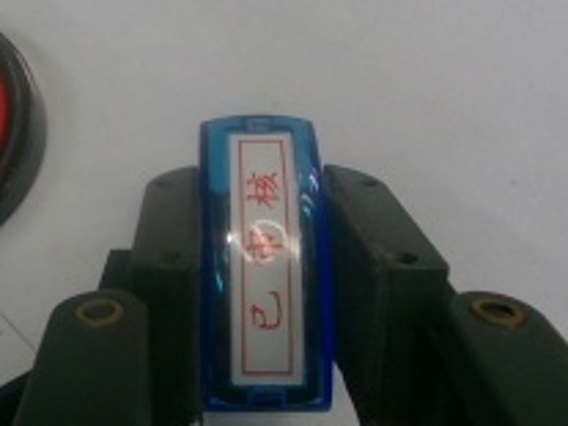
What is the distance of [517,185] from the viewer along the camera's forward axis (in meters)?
0.162

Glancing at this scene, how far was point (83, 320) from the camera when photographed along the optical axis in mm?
66

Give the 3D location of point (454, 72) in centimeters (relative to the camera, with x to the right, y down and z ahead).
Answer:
(4.6, -3.9, 17.0)

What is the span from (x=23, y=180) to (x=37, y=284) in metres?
0.026

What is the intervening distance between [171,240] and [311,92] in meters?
0.096

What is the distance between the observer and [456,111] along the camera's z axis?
0.547 feet

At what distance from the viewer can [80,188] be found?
150 mm

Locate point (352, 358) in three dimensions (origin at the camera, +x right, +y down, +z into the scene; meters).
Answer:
(0.009, 0.020, 0.083)

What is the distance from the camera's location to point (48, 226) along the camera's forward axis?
146 mm

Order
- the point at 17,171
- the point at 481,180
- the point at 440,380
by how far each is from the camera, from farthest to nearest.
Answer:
the point at 481,180 → the point at 17,171 → the point at 440,380

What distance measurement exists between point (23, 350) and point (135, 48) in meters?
0.086

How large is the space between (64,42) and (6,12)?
0.068 feet

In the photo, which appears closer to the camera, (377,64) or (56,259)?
(56,259)

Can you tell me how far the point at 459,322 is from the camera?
71 millimetres

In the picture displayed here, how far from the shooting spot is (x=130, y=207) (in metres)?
0.149

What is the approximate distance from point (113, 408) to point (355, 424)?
96 mm

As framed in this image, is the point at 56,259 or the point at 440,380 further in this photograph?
the point at 56,259

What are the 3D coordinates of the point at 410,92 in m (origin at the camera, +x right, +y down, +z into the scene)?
(0.034, -0.033, 0.167)

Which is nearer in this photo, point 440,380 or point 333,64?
point 440,380

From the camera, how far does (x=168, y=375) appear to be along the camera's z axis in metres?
0.075

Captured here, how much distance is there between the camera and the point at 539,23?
6.99 inches

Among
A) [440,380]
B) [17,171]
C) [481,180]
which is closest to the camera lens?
[440,380]

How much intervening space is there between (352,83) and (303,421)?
8.8 centimetres
